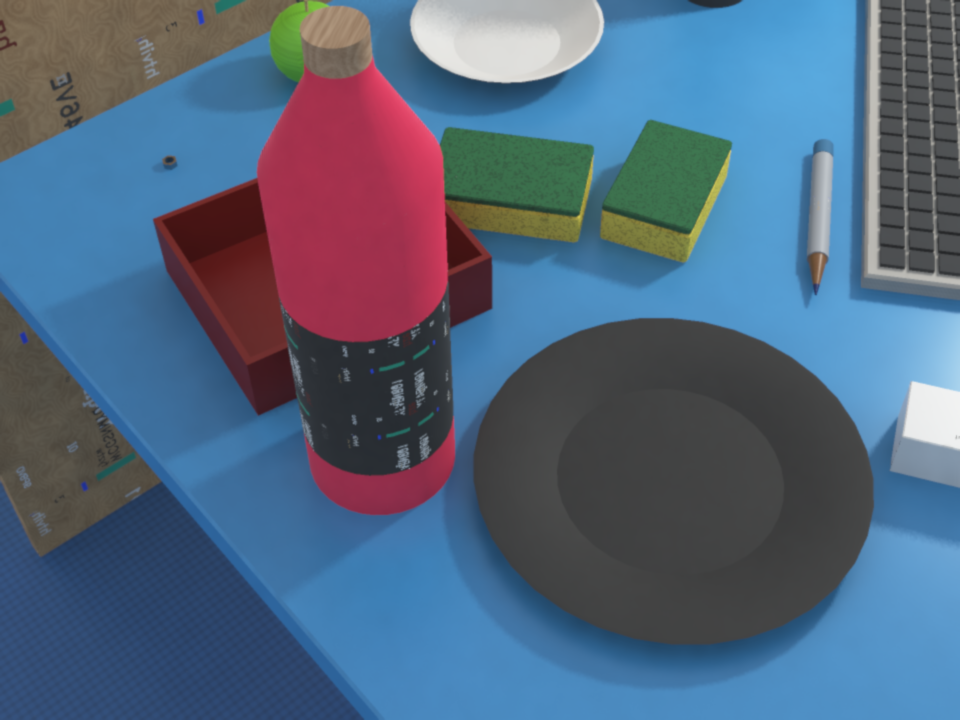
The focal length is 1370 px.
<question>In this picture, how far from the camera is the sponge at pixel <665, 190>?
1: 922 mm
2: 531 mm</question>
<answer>1</answer>
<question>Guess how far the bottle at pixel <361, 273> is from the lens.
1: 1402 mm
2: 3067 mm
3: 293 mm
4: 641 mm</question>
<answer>4</answer>
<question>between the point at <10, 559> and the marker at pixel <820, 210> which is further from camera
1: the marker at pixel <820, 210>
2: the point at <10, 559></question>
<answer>2</answer>
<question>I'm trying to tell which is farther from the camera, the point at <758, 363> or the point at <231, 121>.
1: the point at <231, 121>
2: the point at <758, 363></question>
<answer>1</answer>
